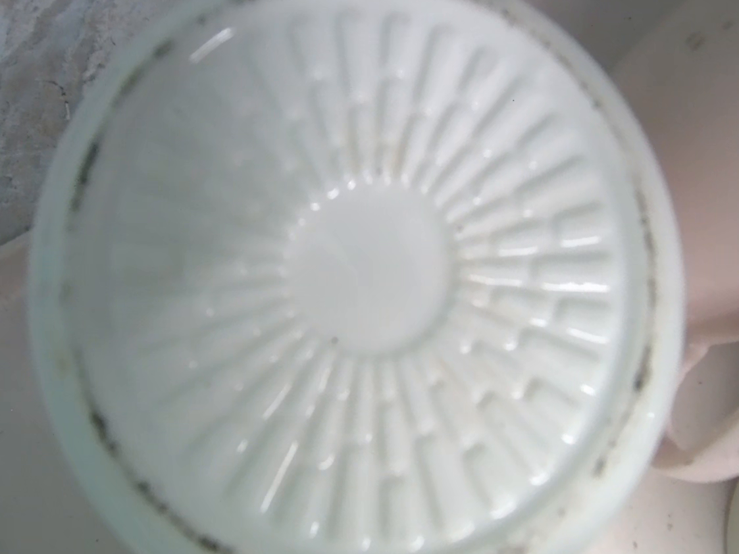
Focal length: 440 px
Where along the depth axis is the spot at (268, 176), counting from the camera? 62 mm
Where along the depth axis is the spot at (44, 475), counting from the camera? 130 mm
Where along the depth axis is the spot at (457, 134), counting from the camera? 61 mm
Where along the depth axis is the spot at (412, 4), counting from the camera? 59 mm
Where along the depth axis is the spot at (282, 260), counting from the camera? 61 mm
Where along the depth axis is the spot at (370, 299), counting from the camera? 60 mm
